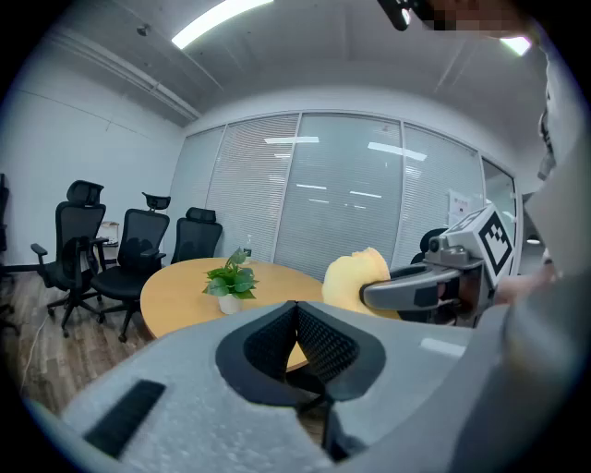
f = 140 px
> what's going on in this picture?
a fisheye view of an office meeting room with a small leafy plant on a round wooden table, black office chairs, glass partitions, and a second gripper holding something pale yellow.
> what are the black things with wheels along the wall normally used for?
sitting on
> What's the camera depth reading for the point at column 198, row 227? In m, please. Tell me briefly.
1.43 metres.
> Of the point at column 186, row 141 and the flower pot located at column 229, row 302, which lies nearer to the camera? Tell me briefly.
Closer: the flower pot located at column 229, row 302
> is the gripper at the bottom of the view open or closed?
it looks closed, with the tips of its two black fingers together.
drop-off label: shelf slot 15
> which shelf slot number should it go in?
slot 15
